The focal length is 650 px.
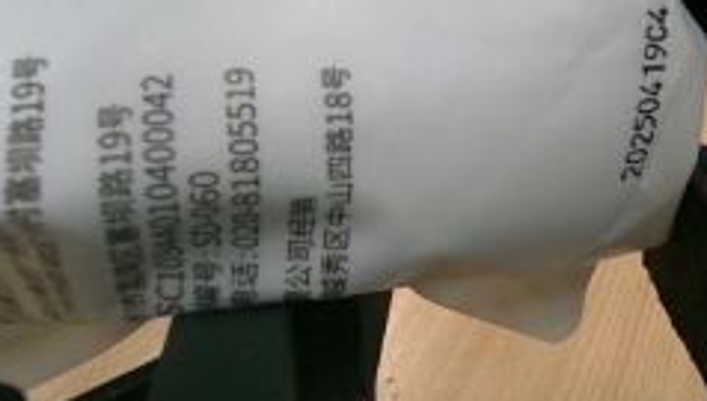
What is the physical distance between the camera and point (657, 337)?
0.680ft

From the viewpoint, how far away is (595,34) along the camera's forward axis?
0.063m

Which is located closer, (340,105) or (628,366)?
(340,105)

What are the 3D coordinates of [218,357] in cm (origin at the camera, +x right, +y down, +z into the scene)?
(-1.2, 1.4, 6.2)

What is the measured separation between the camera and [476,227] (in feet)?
0.225

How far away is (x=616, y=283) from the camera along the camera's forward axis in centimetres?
22.5

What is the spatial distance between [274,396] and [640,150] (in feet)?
0.148

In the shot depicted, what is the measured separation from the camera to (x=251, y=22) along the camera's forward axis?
0.061 m

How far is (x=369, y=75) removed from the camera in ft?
0.202

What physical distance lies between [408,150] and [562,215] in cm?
2.0

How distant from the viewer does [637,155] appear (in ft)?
0.222

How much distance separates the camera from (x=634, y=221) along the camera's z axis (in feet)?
0.241

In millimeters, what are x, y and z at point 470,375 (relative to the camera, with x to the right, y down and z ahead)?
(37, 54, 201)

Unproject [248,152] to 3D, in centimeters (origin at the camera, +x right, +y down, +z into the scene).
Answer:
(-1.0, -0.5, 6.3)

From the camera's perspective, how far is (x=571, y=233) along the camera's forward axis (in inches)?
2.82

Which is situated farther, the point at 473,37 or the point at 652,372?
the point at 652,372

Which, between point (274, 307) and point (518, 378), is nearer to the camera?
point (274, 307)

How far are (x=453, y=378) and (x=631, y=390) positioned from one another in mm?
56

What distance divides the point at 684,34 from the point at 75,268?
0.218ft

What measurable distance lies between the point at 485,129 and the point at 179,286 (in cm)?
3.4

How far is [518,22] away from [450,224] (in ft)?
0.072
